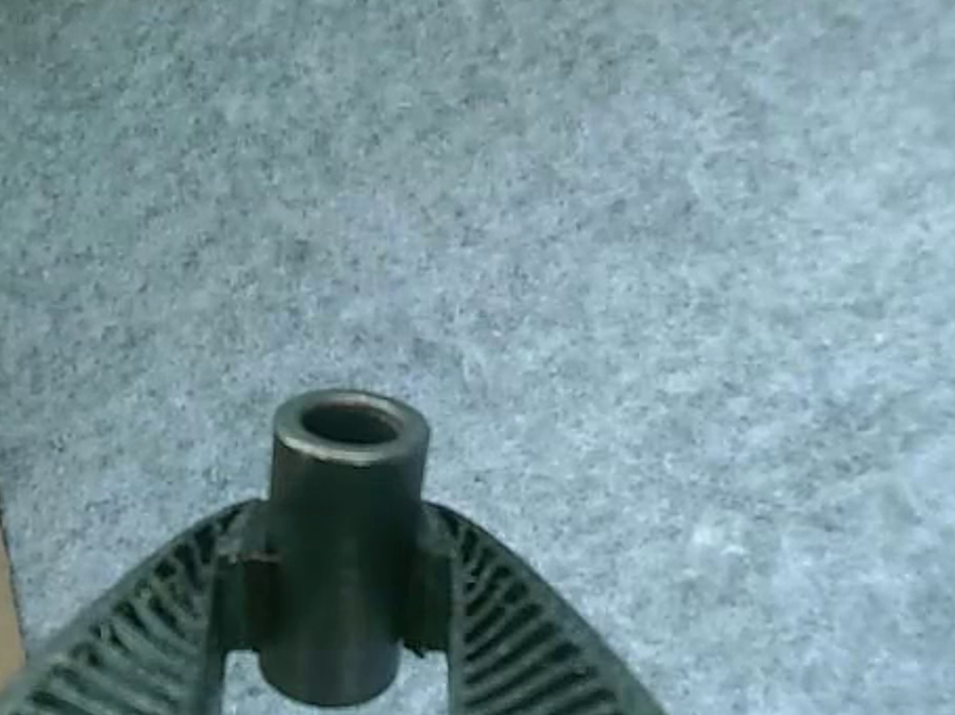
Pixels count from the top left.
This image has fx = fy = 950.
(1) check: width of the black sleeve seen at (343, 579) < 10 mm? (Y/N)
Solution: N.
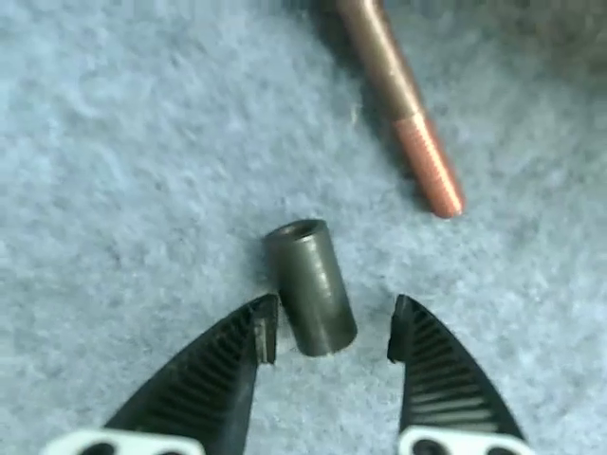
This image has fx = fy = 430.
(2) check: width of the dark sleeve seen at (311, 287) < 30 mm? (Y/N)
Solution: Y.
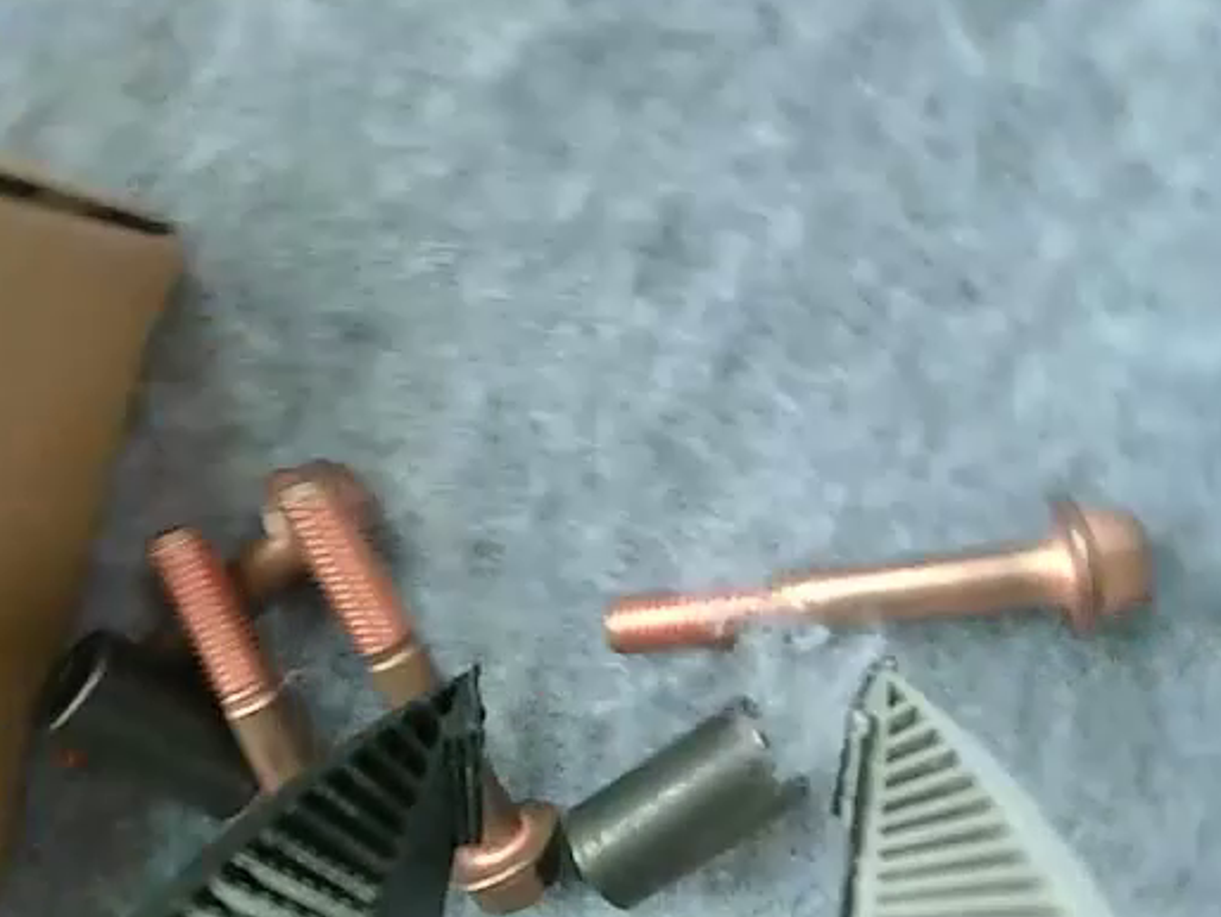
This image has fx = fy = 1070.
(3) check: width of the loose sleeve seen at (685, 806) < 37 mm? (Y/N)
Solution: Y.
